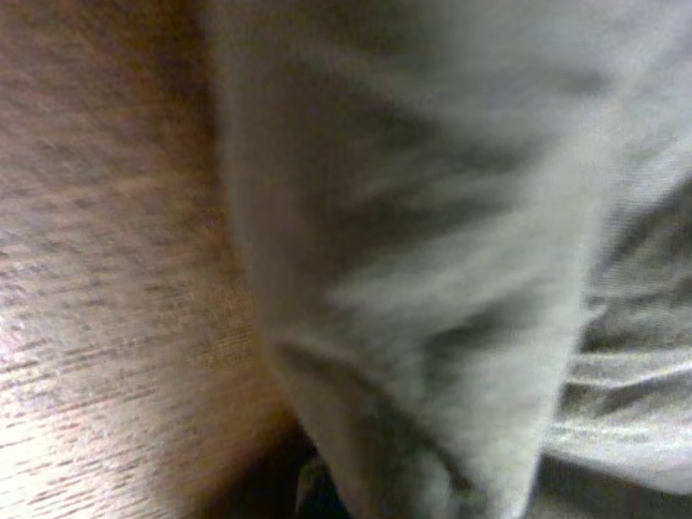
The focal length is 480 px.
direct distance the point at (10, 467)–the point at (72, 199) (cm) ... 5.4
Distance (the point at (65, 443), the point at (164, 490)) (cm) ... 2.5
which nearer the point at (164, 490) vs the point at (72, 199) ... point at (72, 199)
